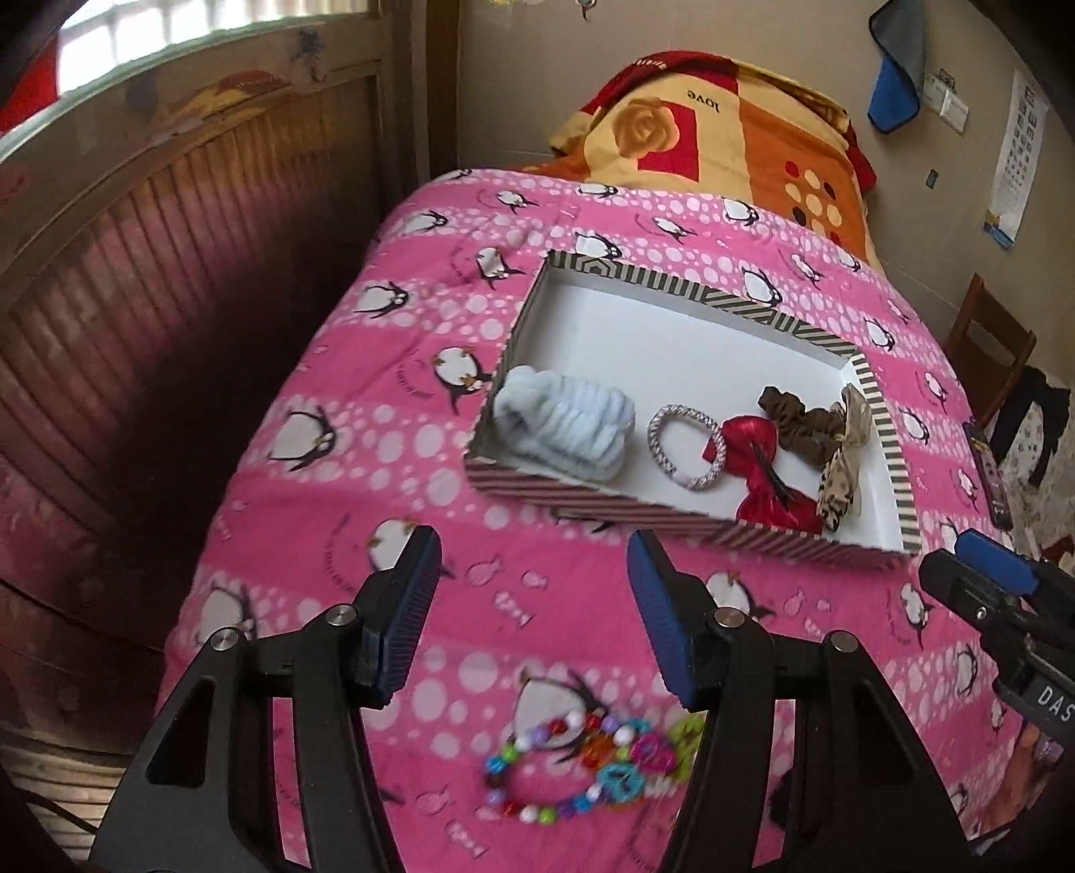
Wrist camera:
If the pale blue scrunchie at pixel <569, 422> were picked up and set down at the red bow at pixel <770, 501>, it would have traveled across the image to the right.
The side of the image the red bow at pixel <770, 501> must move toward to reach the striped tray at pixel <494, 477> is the left.
